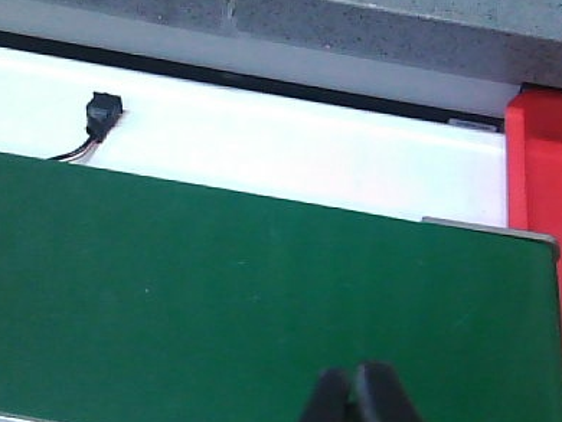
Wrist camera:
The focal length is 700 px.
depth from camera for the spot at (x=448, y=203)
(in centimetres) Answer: It's about 48.3 cm away.
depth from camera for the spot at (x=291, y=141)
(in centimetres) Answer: It's about 52.2 cm away.
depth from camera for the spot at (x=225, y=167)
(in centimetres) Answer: It's about 50.1 cm away.
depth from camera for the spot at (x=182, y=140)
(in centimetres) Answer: It's about 51.9 cm away.
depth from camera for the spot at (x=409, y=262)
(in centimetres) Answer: It's about 35.9 cm away.
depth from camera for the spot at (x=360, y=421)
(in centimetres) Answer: It's about 9.2 cm away.
